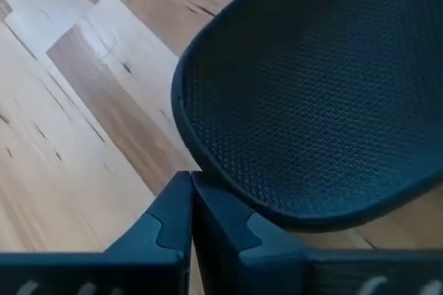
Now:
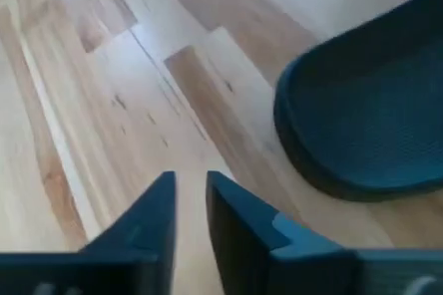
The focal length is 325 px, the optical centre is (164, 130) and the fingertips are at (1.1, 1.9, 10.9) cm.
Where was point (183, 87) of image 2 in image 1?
[72, 80]
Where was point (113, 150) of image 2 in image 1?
out of view
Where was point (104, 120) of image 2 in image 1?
out of view
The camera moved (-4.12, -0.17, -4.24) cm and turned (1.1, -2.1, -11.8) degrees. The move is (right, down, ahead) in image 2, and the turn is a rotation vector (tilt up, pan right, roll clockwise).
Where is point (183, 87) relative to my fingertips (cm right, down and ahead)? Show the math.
In image 1: (72, 80)
Lens distortion: small
Corrected for the turn = (72, 80) rotated by (-1.1, 2.1, 11.8) degrees = (96, 70)
Parallax in x = 96 - 183 = -87 px
Pixels from centre = 96 - 164 = -68 px
Depth = (focal length * move right - pixels from centre * move ahead) / parallax = (325 * (-4.12) - (-68) * (-4.24)) / (-87) = (-1339 - 288.32) / (-87) = -1627.32 / (-87) = 18.7 cm
Right of the camera = (x - centre x) * depth / focal length = (183 - 164) * 18.7 / 325 = 1.1 cm
Down from the camera = (y - centre y) * depth / focal length = (87 - 130) * 18.7 / 325 = -2.5 cm
From the fingertips = (right, down, depth) - fingertips = (1.1, -2.5, 18.7) - (1.1, 1.9, 10.9) = (0.0, -4.4, 7.8) cm
Would the fingertips close on that exact spot? no
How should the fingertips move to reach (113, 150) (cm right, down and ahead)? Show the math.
In image 1: out of view, so can't triangulate
Depth by eye: about 18.6 cm
Right of the camera = (x - centre x) * depth / focal length = (113 - 164) * 18.6 / 325 = -2.9 cm
Down from the camera = (y - centre y) * depth / focal length = (150 - 130) * 18.6 / 325 = 1.1 cm
From the fingertips = (right, down, depth) - fingertips = (-2.9, 1.1, 18.6) - (1.1, 1.9, 10.9) = (-4.0, -0.8, 7.7) cm
Would the fingertips close on that exact spot? no
